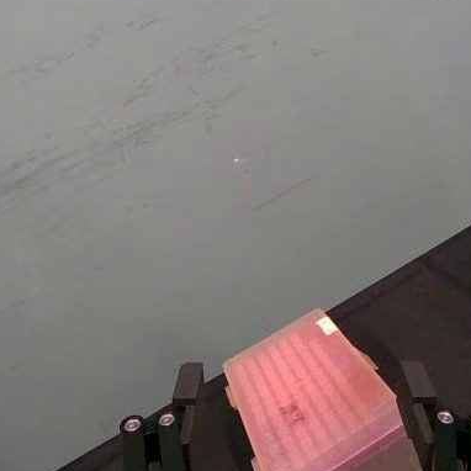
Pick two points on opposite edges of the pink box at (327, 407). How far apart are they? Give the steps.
Real size ≈ 7.7 cm
Edges: (248, 436), (387, 387)
Apparent size = √((387 − 248)² + (436 − 387)²) = 147 px
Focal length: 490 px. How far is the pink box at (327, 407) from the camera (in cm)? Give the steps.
Depth = focal length × real size ÷ apparent size = 490 × 7.7 ÷ 147 = 25.7 cm
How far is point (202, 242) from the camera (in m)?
0.73
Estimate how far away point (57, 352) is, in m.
0.69
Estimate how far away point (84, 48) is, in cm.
63.0
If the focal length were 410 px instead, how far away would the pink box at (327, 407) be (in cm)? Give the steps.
Depth = focal length × real size ÷ apparent size = 410 × 7.7 ÷ 147 = 21.5 cm
